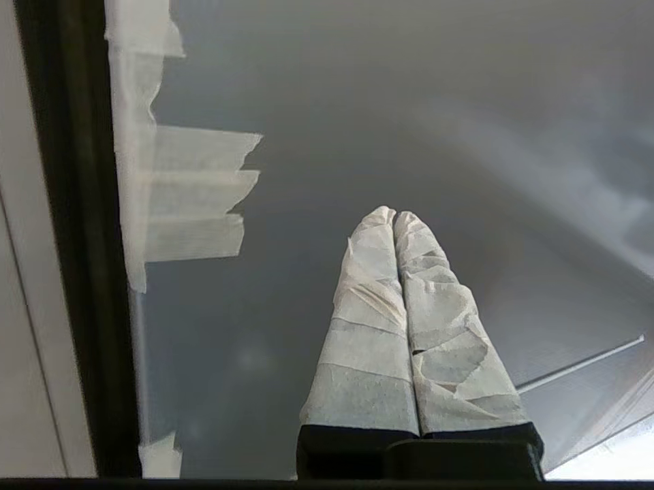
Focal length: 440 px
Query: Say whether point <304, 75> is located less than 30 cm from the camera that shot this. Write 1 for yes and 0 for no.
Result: 1
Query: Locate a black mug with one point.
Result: I don't see the black mug anywhere in the frame.
